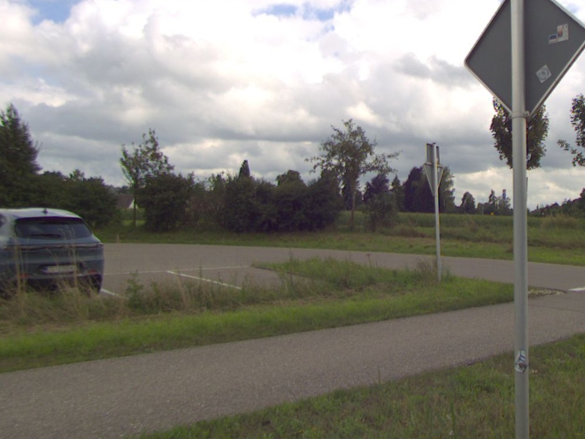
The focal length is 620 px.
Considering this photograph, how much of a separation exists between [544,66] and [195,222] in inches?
1151

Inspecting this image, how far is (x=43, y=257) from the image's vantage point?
1104 centimetres

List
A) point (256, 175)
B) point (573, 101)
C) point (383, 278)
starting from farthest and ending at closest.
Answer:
point (256, 175) > point (573, 101) > point (383, 278)

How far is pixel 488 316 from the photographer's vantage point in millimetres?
9793

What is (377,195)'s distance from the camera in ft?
98.8

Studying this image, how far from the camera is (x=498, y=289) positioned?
12.8 meters

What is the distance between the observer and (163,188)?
31.1 m

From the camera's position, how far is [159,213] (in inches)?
1211

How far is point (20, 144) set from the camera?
33.2 metres

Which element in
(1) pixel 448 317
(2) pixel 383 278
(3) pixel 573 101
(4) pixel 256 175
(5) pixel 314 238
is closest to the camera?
(1) pixel 448 317

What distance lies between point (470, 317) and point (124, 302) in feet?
18.6

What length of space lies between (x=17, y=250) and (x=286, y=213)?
2150cm

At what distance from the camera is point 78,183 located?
33077 mm

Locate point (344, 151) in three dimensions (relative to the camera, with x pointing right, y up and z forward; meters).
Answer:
(2.53, 3.10, 29.54)

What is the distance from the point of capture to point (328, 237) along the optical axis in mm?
29030

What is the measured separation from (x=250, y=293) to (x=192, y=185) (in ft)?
66.7

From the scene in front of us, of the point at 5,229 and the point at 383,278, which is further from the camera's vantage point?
the point at 383,278

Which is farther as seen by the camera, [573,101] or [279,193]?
[279,193]

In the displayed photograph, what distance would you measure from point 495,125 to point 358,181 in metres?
7.05

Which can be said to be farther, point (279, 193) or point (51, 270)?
point (279, 193)

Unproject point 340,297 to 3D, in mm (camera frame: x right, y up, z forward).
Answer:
(999, -1505, 12542)

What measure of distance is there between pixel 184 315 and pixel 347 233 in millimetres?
19224

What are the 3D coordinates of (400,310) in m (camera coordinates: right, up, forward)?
(1.84, -1.49, 10.45)
